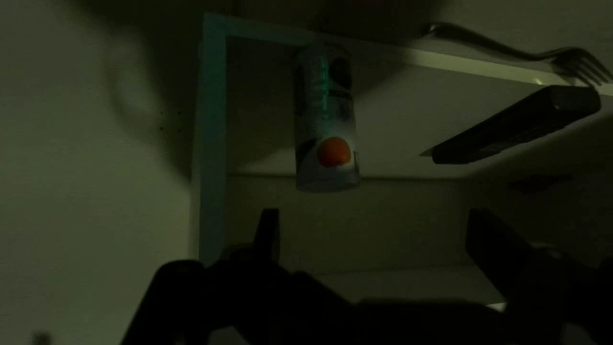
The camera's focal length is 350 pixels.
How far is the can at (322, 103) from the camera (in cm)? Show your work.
Real span ≈ 9.3 cm
Edges: (319, 43), (328, 191)
Span in pixels = √((328 − 319)² + (191 − 43)²) = 148 px
Distance = focal length × real span ÷ span in pixels = 350 × 9.3 ÷ 148 = 22.0 cm
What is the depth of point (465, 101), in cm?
32.3
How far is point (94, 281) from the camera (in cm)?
50.3
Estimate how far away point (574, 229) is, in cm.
72.3
